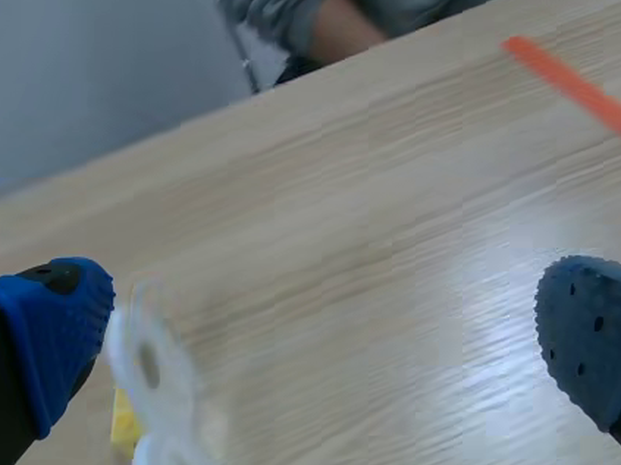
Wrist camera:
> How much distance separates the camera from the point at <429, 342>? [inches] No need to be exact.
12 inches
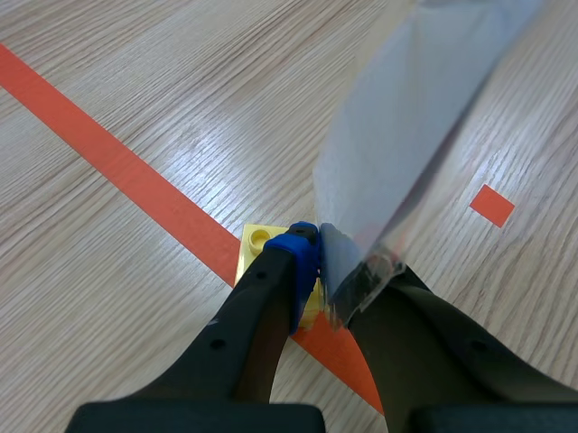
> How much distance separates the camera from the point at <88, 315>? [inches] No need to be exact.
7 inches
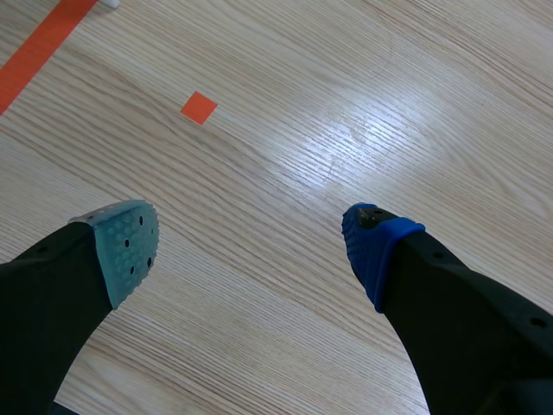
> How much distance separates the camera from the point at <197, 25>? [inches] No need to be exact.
10 inches
